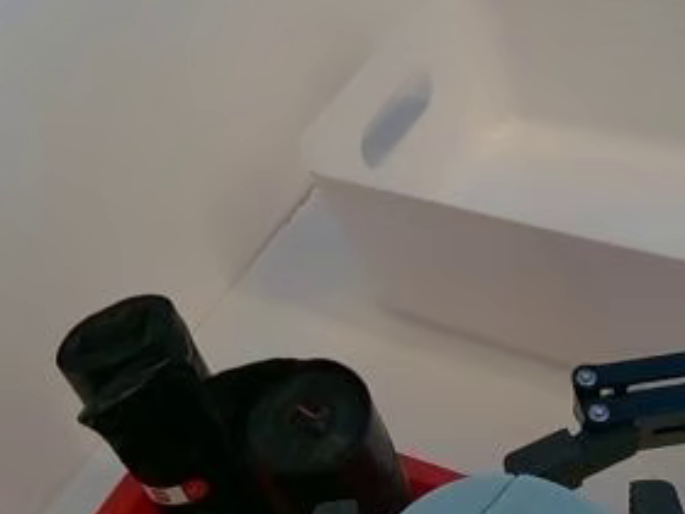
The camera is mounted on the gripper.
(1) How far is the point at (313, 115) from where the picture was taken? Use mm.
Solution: It's 651mm away.
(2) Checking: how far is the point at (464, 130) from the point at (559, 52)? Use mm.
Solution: I'd say 81mm.
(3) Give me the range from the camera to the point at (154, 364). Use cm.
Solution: It's roughly 37.1cm from the lens.
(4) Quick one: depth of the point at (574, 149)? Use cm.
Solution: 61.6cm.
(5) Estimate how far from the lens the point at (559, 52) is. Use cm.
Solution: Depth: 59.0cm.
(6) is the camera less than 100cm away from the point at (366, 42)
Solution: yes
